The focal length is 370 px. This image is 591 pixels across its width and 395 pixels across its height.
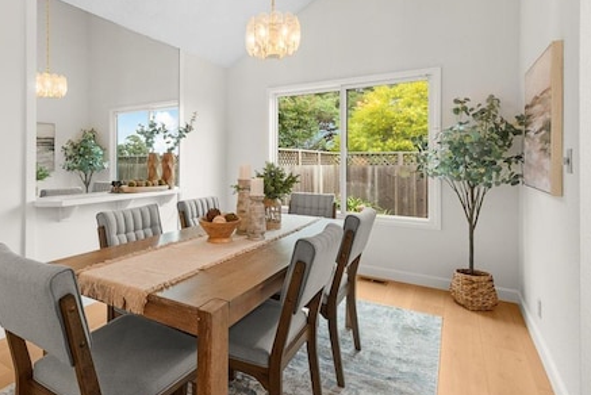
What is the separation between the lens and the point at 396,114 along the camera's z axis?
3861mm

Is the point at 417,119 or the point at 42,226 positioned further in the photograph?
the point at 417,119

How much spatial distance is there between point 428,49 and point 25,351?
377 centimetres

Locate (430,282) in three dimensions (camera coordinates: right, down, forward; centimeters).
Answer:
(124, 77, 380)

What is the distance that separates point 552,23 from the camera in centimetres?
223

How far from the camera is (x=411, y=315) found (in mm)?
3148

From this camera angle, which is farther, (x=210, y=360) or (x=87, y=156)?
(x=87, y=156)

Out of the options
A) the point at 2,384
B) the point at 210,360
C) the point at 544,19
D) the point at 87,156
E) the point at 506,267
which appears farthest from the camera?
the point at 506,267

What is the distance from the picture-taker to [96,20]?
2.80 m

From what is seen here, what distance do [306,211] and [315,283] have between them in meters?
1.68

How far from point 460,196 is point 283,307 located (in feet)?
8.33

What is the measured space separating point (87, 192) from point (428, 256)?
10.4ft

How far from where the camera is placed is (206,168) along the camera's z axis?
4.27m

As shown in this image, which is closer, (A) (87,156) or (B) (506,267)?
(A) (87,156)

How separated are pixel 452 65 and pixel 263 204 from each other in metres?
2.45

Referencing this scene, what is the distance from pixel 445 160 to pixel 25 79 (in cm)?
331

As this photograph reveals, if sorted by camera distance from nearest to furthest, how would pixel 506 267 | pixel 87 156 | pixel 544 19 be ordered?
pixel 544 19, pixel 87 156, pixel 506 267

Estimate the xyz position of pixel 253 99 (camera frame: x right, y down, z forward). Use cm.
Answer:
(-54, -122, 443)

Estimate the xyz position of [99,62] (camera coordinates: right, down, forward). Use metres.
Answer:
(-1.71, -1.17, 2.91)

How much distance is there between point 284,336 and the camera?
1.49 meters

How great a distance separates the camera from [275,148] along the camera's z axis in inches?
176

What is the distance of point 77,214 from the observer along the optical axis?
280cm

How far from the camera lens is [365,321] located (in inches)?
119
